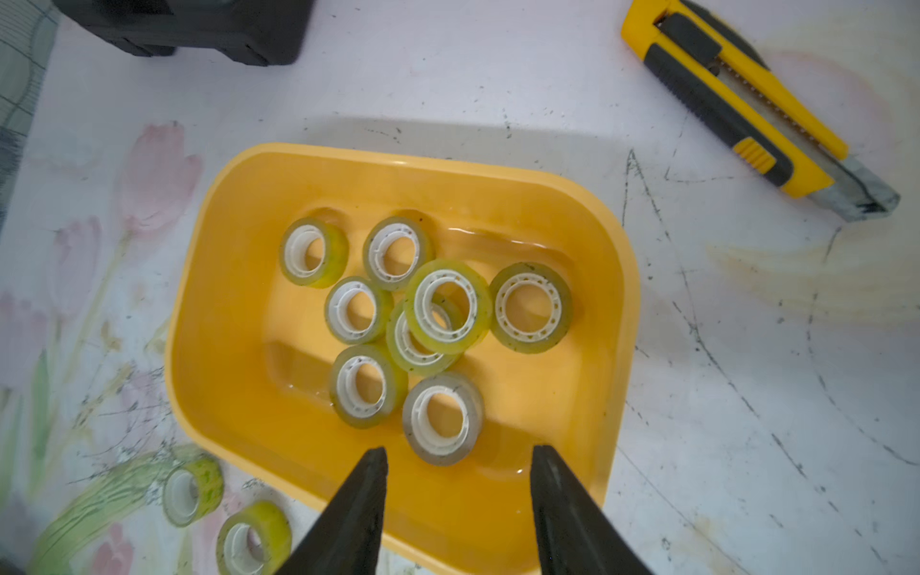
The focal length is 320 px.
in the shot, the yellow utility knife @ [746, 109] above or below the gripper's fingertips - above
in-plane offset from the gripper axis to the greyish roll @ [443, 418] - left by 0.008 m, down by 0.077 m
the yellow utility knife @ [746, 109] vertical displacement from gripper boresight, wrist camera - up by 0.088 m
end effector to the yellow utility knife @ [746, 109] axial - 0.119 m
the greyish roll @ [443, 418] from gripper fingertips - 0.116 m
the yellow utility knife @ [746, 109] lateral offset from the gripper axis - right by 0.145 m
